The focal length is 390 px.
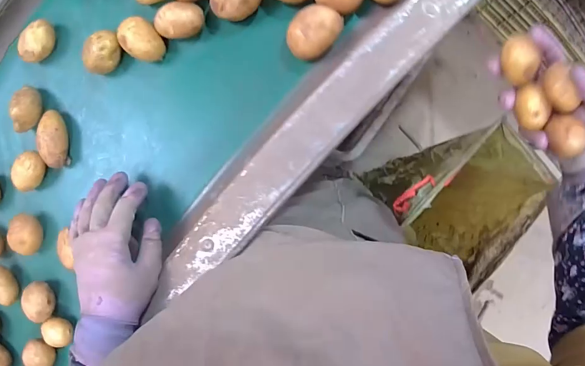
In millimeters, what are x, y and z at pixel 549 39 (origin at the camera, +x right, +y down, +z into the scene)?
(225, -138, 274)

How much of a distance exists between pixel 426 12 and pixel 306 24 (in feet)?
0.375

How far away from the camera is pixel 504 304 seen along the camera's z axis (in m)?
1.184

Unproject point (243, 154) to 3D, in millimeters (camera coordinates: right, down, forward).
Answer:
(-49, -29, 389)

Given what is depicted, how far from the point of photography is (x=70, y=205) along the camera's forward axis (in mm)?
398

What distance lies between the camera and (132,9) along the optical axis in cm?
39.3

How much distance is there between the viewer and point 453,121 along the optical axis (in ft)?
4.200

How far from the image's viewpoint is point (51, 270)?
397 millimetres

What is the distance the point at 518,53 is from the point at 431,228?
0.713m

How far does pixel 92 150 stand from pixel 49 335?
0.735ft

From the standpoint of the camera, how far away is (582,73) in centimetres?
24.4

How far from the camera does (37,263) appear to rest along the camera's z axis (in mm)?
397

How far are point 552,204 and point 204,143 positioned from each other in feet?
1.181

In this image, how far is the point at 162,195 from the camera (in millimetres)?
395

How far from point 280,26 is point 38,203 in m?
0.348

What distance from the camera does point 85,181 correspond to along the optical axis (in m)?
0.398

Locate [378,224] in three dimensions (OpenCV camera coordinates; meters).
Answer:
(0.112, 0.054, 0.497)

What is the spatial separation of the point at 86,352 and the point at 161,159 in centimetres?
21.1
